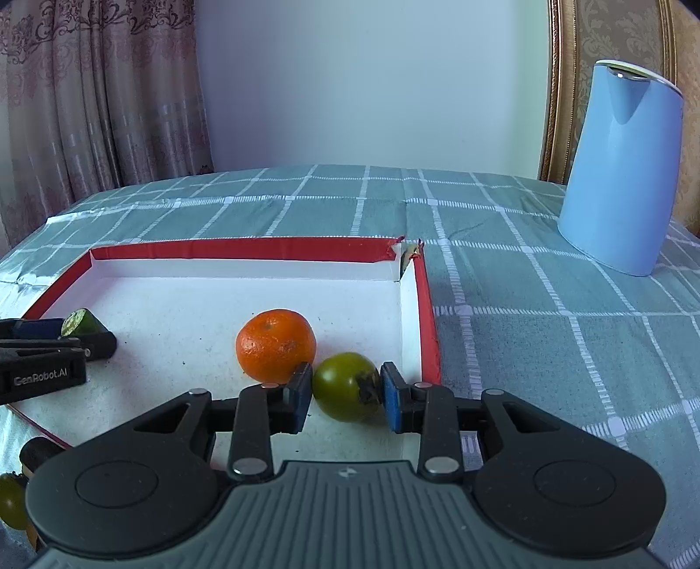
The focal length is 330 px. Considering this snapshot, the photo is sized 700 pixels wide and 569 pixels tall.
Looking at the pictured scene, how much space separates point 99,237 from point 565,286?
22.43 inches

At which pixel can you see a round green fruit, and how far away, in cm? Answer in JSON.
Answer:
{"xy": [346, 386], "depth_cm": 12.5}

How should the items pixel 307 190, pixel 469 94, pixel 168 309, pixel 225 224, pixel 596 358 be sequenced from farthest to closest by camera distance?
pixel 469 94
pixel 307 190
pixel 225 224
pixel 168 309
pixel 596 358

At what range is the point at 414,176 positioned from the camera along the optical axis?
1.608 feet

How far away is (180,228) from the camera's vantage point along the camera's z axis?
1.204ft

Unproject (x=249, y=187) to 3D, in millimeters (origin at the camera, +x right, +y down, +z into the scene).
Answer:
(-152, -162, 472)

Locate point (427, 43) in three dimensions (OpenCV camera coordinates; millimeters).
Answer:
(234, -724, 732)

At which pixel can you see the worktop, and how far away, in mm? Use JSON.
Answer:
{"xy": [547, 351], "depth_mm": 191}

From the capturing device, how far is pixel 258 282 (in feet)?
0.847

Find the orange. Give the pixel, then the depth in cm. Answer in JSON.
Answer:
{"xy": [276, 344], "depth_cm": 16.6}

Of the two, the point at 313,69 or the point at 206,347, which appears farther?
the point at 313,69

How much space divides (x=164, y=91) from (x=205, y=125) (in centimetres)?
24.6

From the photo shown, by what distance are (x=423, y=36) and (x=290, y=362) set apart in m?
0.993

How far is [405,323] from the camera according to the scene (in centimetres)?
21.0

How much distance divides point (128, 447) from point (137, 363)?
0.550 ft

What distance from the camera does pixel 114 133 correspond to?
770 millimetres

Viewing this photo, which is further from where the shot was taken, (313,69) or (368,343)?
(313,69)

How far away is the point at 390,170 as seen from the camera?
518mm

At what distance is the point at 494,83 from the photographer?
2.396 ft

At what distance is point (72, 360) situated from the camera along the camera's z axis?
0.121m
